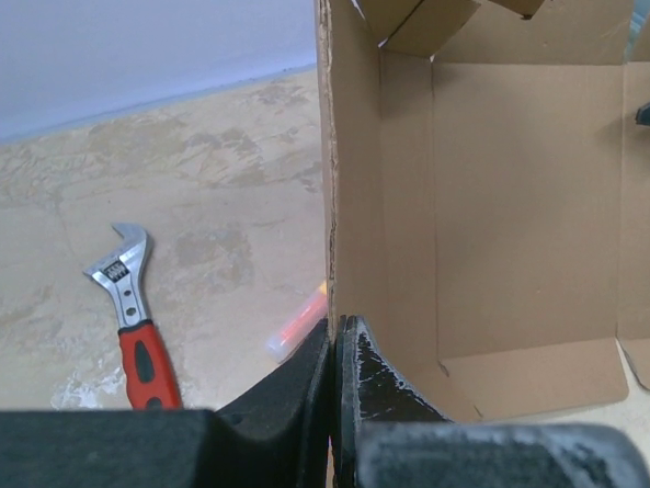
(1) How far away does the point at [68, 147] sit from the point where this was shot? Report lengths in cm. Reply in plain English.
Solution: The point at [68, 147] sits 58.3 cm from the camera.
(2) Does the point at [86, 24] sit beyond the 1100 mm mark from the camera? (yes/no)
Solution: no
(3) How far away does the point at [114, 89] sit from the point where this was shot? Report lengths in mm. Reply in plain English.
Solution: Relative to the camera, the point at [114, 89] sits at a depth of 621 mm.
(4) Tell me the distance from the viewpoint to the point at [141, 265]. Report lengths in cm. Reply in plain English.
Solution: The depth of the point at [141, 265] is 47.3 cm.
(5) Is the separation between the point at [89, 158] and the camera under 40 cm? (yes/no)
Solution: no
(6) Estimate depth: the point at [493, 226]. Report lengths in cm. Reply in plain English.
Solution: The point at [493, 226] has a depth from the camera of 36.7 cm.
